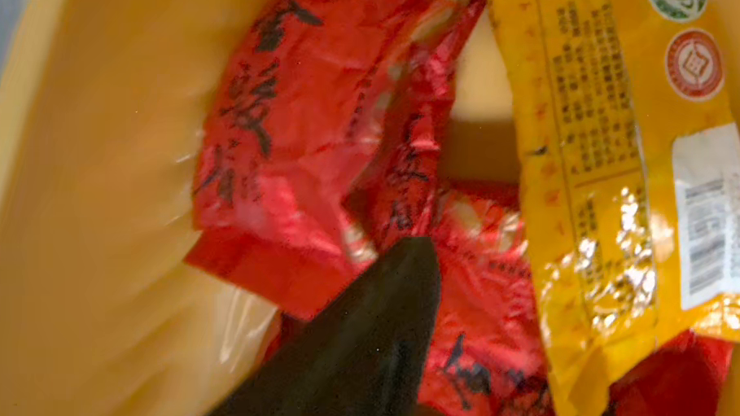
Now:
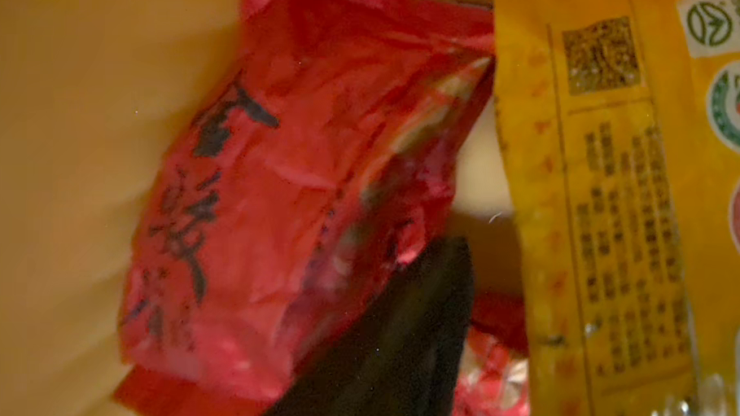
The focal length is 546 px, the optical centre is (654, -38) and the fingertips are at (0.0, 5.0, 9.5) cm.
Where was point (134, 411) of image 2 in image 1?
[203, 270]
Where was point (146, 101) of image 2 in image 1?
[216, 16]
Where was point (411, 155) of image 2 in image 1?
[426, 44]
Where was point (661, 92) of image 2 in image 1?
out of view
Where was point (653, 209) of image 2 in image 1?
[608, 59]
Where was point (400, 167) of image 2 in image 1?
[417, 52]
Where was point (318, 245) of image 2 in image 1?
[358, 107]
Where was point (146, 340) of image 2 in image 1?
[218, 201]
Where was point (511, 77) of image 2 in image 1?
out of view
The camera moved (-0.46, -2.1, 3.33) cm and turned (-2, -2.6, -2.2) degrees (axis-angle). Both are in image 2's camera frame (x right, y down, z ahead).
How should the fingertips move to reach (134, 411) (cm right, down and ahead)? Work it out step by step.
In image 1: (203, 270)
Lens distortion: small
With the camera's turn undone = (203, 270) rotated by (2, 2.6, 2.2) degrees = (240, 219)
Parallax in y = 219 - 411 = -192 px
Pixels from centre = 219 - (-38) = 257 px
Depth = (focal length * move down - pixels from centre * move ahead) / parallax = (546 * (-2.1) - 257 * 3.33) / (-192) = (-1146.6 - 855.81) / (-192) = -2002.41 / (-192) = 10.4 cm
Right of the camera ≈ -9.9 cm
Down from the camera ≈ 8.0 cm
From the fingertips = (right, down, depth) - fingertips = (-9.9, 8.0, 10.4) - (0.0, 5.0, 9.5) = (-9.9, 3.0, 0.9) cm
Between the fingers? no
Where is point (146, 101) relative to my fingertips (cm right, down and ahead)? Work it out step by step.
In image 1: (216, 16)
Lens distortion: small
With the camera's turn undone = (216, 16) rotated by (2, 2.6, 2.2) degrees = (255, -20)
Parallax in y = -20 - 101 = -121 px
Pixels from centre = -20 - (-38) = 18 px
Depth = (focal length * move down - pixels from centre * move ahead) / parallax = (546 * (-2.1) - 18 * 3.33) / (-121) = (-1146.6 - 59.94) / (-121) = -1206.54 / (-121) = 10.0 cm
Right of the camera = (x - centre x) * depth / focal length = (146 - 654) * 10.0 / 546 = -9.3 cm
Down from the camera = (y - centre y) * depth / focal length = (101 - (-38)) * 10.0 / 546 = 2.5 cm
From the fingertips = (right, down, depth) - fingertips = (-9.3, 2.5, 10.0) - (0.0, 5.0, 9.5) = (-9.3, -2.5, 0.5) cm
Between the fingers? no
